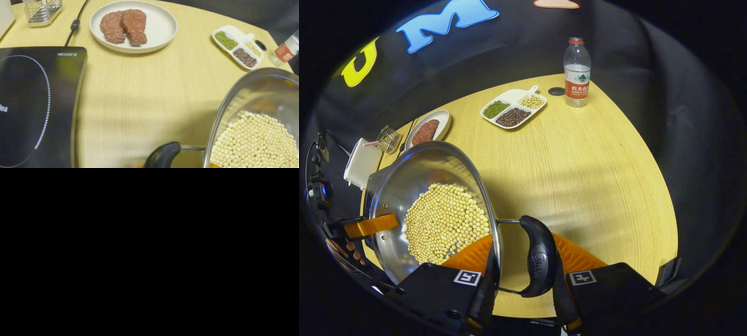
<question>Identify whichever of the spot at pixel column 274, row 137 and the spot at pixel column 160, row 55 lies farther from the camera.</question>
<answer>The more distant is the spot at pixel column 160, row 55.</answer>
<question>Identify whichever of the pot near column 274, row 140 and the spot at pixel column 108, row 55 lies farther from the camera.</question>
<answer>The more distant is the spot at pixel column 108, row 55.</answer>
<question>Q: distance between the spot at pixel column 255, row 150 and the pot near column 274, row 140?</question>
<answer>45 millimeters</answer>
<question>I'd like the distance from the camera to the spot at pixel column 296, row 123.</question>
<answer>It's about 177 millimeters away.</answer>
